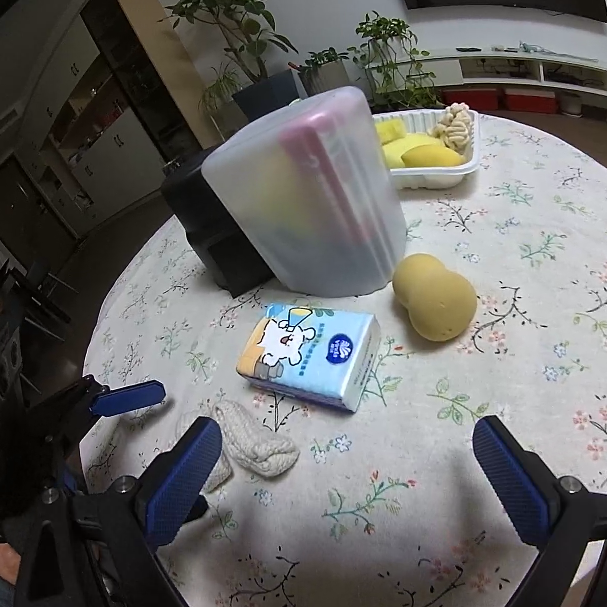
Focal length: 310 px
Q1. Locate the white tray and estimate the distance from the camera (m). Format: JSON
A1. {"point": [467, 170], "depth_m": 0.22}

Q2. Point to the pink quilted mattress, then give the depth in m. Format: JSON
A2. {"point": null, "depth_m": null}

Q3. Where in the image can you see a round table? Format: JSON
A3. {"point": [598, 334]}

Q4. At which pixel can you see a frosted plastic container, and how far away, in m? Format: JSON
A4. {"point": [315, 203], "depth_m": 0.16}

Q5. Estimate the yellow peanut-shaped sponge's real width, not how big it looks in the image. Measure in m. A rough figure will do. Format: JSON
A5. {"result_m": 0.04}

